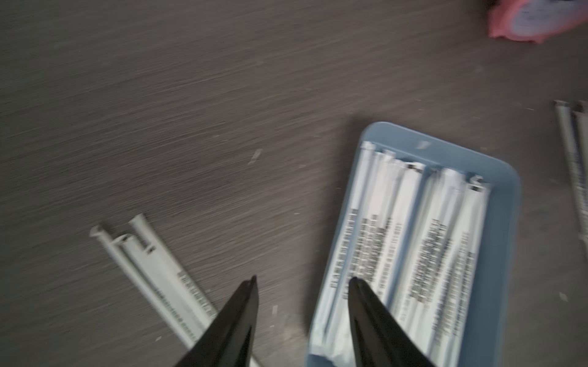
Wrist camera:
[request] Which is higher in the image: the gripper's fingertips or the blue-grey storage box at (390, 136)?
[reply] The blue-grey storage box at (390, 136).
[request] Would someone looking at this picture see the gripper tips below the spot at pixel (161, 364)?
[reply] No.
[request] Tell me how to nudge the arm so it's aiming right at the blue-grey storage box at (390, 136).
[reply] 10.9 centimetres right, then 1.9 centimetres up.
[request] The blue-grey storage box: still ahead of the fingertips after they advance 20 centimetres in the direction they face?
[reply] No.
